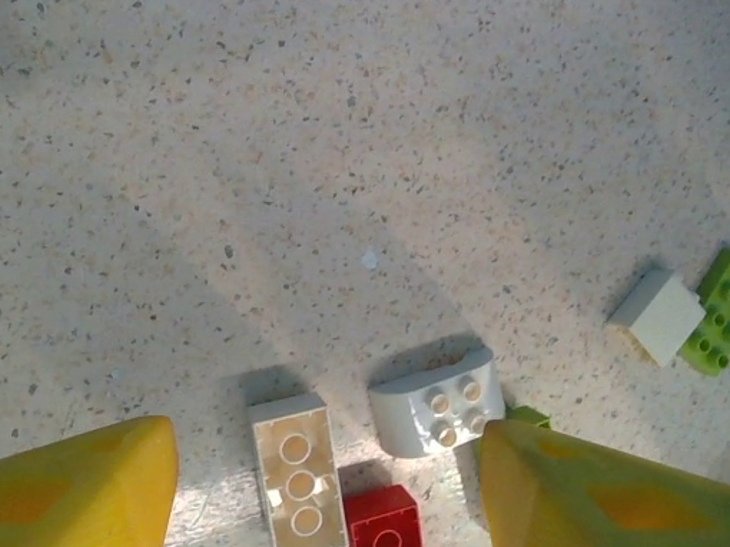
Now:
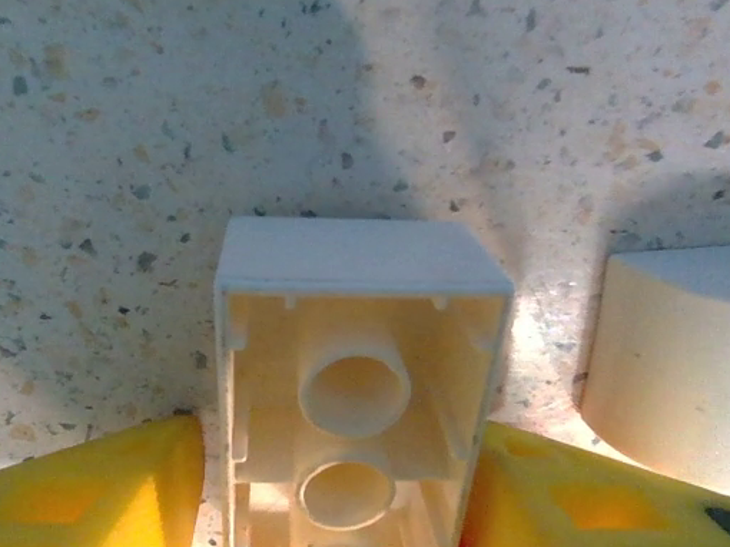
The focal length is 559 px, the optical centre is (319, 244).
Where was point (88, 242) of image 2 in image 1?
[200, 428]
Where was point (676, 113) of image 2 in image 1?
[370, 342]
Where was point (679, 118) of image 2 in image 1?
[371, 343]
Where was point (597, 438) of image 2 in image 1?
[394, 459]
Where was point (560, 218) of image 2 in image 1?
[348, 381]
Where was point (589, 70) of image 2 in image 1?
[340, 338]
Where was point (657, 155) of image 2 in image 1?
[370, 355]
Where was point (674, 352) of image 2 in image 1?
[392, 415]
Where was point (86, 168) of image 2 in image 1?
[199, 403]
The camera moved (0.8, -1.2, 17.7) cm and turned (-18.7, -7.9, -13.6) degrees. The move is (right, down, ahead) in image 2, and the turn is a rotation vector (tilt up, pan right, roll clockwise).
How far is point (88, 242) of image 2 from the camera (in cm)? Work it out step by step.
In image 1: (200, 428)
Lens distortion: small
Without the rotation = (200, 428) rotated by (18.7, 7.9, 13.6) degrees = (266, 217)
Shift in x = 266 - 88 = 178 px
Pixels from centre = 266 - 319 = -53 px
Depth = (focal length · move right - pixels from centre · move ahead) / shift = (559 · 0.8 - (-53) · 17.7) / 178 = (447.2 - (-938.1)) / 178 = 1385.3 / 178 = 7.8 cm
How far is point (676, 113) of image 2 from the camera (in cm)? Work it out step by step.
In image 1: (370, 342)
Lens distortion: small
Without the rotation = (370, 342) rotated by (18.7, 7.9, 13.6) degrees = (445, 178)
Shift in x = 445 - 676 = -231 px
Pixels from centre = 445 - 319 = 126 px
Depth = (focal length · move right - pixels from centre · move ahead) / shift = (559 · 0.8 - 126 · 17.7) / (-231) = (447.2 - 2230.2) / (-231) = -1783 / (-231) = 7.7 cm
